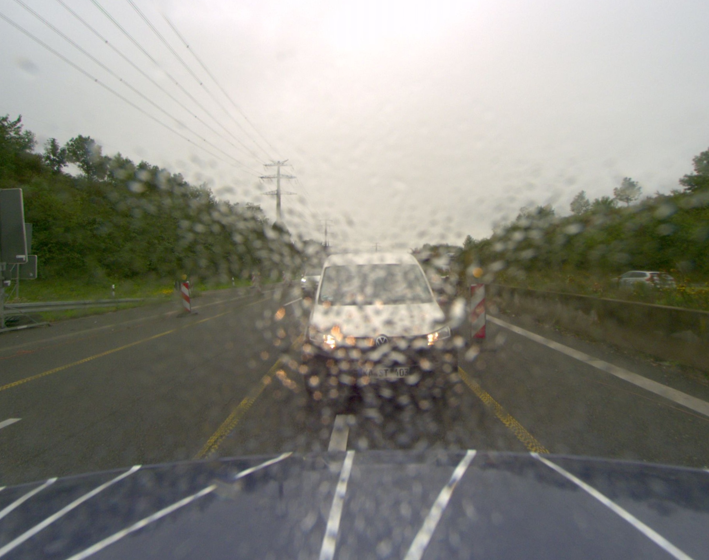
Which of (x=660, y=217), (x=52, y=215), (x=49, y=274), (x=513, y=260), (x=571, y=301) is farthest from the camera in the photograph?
(x=513, y=260)

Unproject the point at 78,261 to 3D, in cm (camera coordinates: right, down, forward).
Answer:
(-2123, -146, 2721)

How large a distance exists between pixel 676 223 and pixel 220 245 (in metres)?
55.9

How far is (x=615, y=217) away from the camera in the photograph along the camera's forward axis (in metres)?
59.1

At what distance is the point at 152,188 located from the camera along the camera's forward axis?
53427 mm

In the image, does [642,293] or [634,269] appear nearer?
[642,293]

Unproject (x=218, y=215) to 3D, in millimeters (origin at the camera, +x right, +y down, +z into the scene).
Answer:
(-21767, -10337, 56715)

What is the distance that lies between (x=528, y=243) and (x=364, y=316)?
7763cm

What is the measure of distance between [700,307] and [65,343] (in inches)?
502

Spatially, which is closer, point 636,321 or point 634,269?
point 636,321

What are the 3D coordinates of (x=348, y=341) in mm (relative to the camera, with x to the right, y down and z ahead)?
(-71, 648, 3807)

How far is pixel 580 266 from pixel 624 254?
742 cm

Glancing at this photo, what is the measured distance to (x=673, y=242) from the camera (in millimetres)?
43992

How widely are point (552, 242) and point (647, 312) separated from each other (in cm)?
6476

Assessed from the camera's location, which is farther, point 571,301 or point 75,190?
point 75,190

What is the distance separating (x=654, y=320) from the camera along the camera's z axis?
226 inches

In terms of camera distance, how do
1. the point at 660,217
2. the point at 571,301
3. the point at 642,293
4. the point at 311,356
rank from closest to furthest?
the point at 311,356
the point at 642,293
the point at 571,301
the point at 660,217

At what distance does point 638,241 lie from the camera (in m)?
47.5

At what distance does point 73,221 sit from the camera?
2715 centimetres

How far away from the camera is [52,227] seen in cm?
2686

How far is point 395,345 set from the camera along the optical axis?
12.2 ft

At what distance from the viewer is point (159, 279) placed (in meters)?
32.8

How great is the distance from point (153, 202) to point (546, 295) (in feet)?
149
